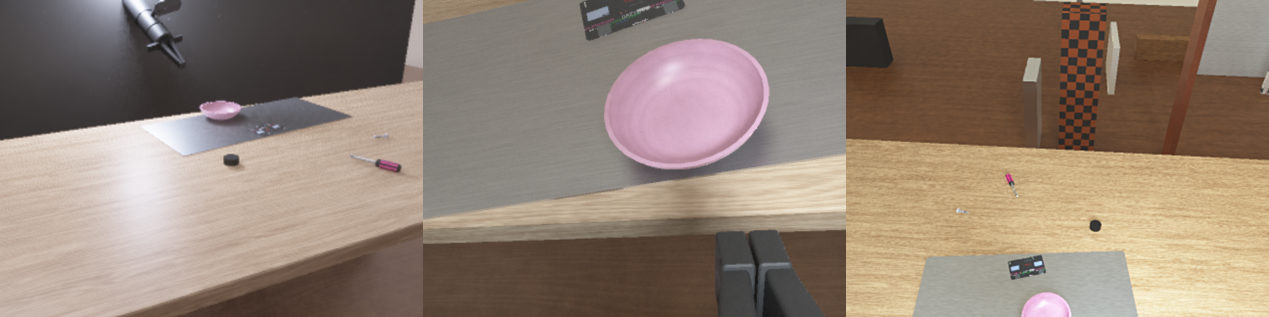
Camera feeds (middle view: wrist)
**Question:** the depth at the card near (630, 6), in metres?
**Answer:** 0.406 metres

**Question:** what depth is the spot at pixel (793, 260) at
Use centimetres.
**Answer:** 114.1 centimetres

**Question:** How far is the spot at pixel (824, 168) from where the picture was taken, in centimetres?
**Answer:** 27.3 centimetres

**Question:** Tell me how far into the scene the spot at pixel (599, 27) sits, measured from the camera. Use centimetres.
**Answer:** 40.0 centimetres

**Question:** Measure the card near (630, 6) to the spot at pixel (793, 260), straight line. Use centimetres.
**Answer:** 91.6 centimetres

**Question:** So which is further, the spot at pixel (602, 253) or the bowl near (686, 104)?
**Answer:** the spot at pixel (602, 253)

